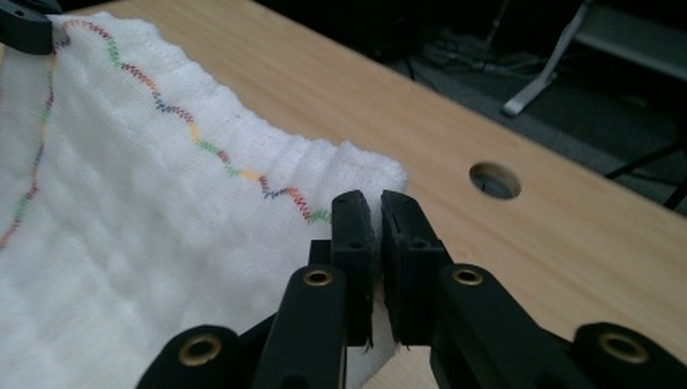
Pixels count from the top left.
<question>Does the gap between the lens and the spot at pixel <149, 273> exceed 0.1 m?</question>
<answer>yes</answer>
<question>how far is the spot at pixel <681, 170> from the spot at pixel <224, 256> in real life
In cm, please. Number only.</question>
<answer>185.0</answer>
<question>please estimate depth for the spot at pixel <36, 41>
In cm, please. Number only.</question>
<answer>17.9</answer>
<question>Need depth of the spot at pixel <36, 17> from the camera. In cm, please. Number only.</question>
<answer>17.6</answer>
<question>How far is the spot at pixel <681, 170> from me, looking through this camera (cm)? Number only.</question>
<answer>137.9</answer>
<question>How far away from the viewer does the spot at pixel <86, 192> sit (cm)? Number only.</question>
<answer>20.9</answer>
